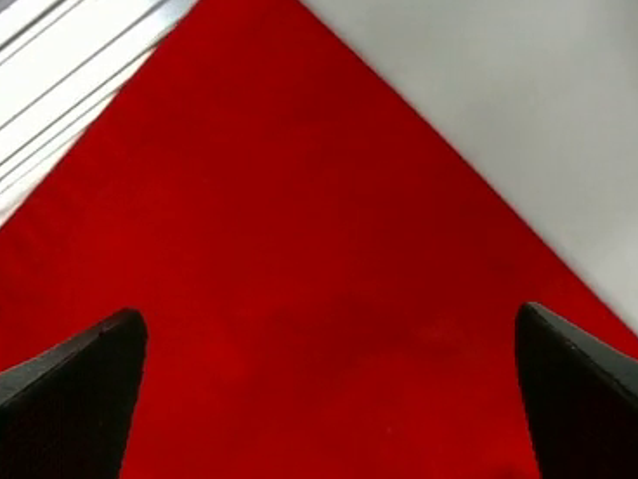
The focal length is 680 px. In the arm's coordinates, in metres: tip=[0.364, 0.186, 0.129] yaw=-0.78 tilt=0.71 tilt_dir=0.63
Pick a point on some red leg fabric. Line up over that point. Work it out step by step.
Red leg fabric: at (286, 198)
Going straight down, the gripper lands at: (283, 229)
Error right in the picture ≈ 0.001 m
Error up in the picture ≈ 0.013 m
Picture right, in the arm's axes = (cos(yaw), sin(yaw)) = (cos(-0.78), sin(-0.78)) = (0.711, -0.703)
Picture up, in the arm's axes = (-sin(yaw), cos(yaw)) = (0.703, 0.711)
Move = error right · picture right + error up · picture up = 0.001 · (0.711, -0.703) + 0.013 · (0.703, 0.711) = (0.010, 0.009) m
Target = tip + move = (0.364, 0.186) + (0.010, 0.009) = (0.374, 0.195) m
Distance to move = √(0.010² + 0.009²) = 0.013 m
Lined up to begin with (within 0.02 m)? 0.013 < 0.02, so yes
